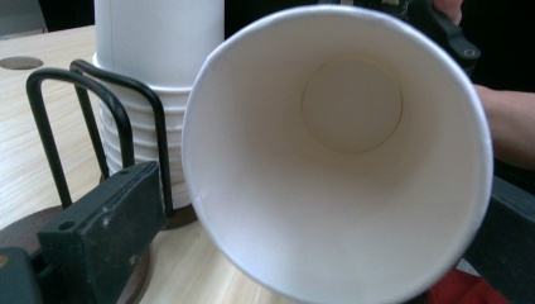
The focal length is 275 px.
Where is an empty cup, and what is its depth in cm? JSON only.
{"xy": [340, 157], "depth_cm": 15.7}
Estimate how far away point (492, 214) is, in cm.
7.6
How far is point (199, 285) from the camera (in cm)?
20.1
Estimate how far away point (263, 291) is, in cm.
20.8
